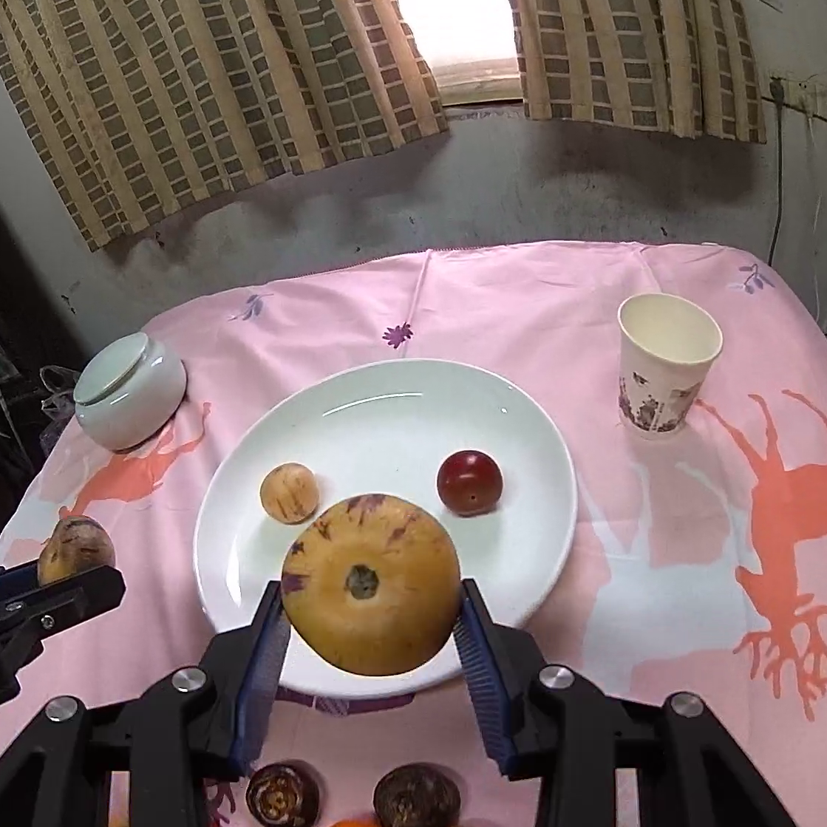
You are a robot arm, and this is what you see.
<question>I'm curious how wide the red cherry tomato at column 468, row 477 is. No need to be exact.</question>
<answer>~4 cm.</answer>
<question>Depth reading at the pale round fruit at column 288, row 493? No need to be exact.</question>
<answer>~31 cm.</answer>
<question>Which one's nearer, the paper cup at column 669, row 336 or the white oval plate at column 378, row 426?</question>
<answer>The paper cup.</answer>
